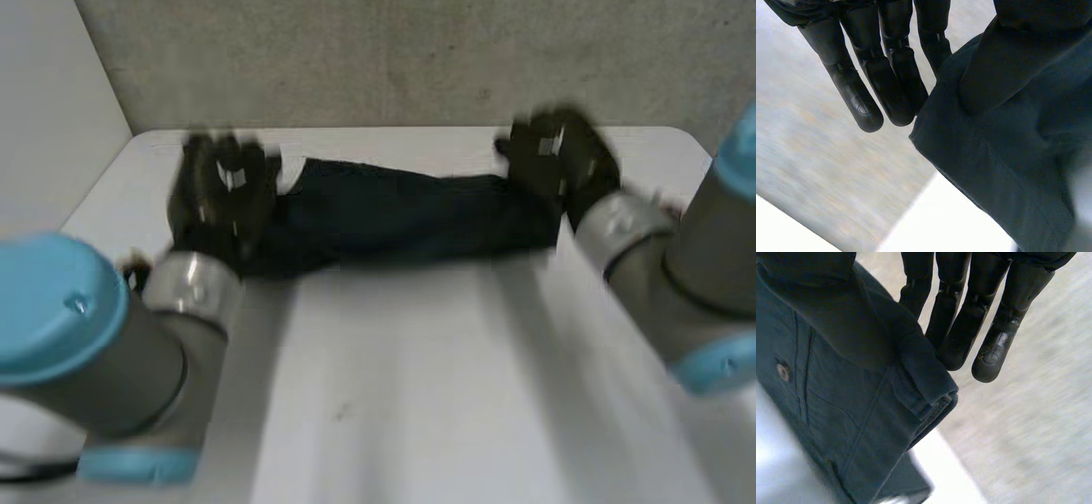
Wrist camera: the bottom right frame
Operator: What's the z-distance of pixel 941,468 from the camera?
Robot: Relative to the camera, pixel 941,468 sits at a depth of 530mm.
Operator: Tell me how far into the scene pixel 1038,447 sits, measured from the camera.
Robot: The camera is separated from pixel 1038,447 by 530mm.
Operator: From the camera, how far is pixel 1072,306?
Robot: From the look of it, pixel 1072,306 is 523mm from the camera.
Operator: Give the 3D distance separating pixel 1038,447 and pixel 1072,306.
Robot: The direct distance between pixel 1038,447 and pixel 1072,306 works out to 373mm.
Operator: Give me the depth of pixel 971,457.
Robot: The distance from the camera to pixel 971,457 is 595mm.
